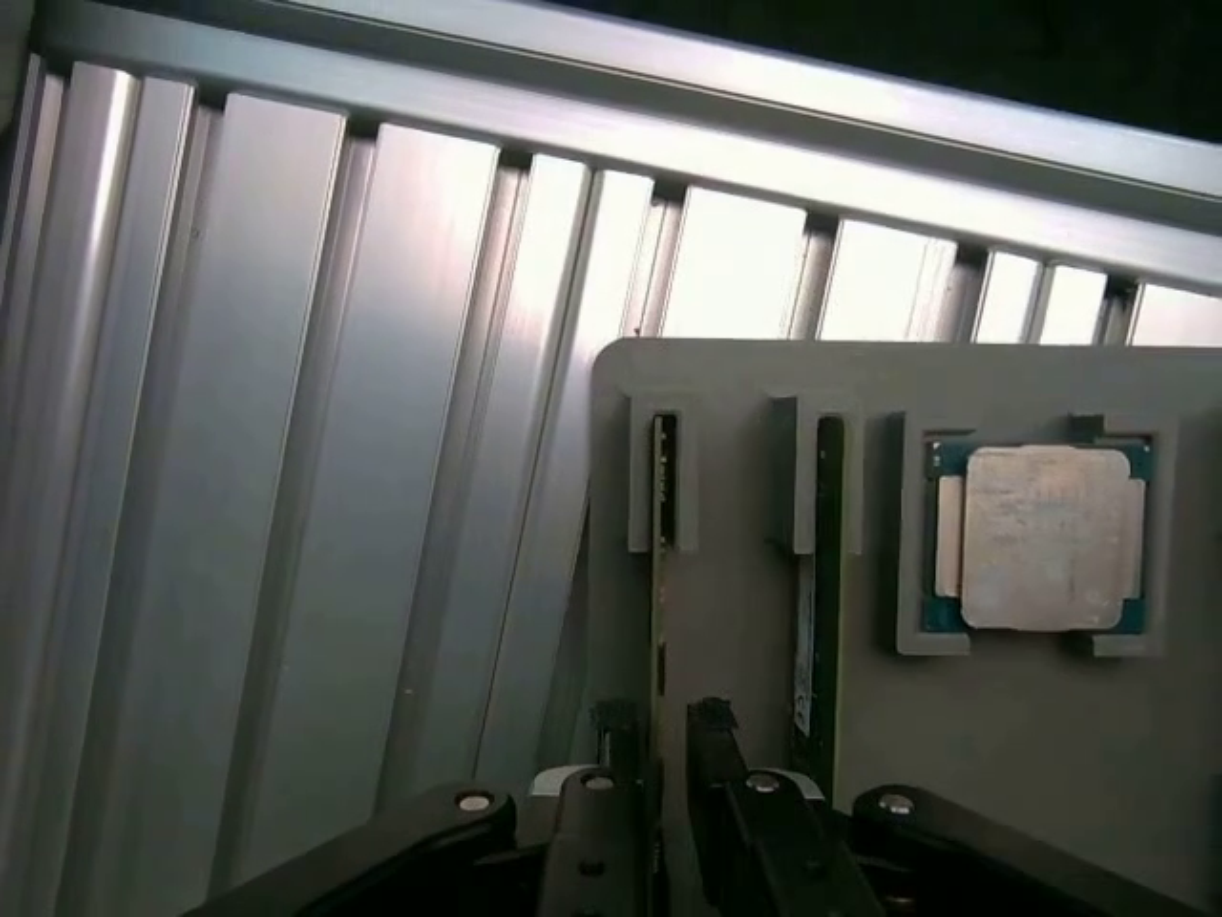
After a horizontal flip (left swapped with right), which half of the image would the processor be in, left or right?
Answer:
left
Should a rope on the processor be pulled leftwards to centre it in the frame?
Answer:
yes
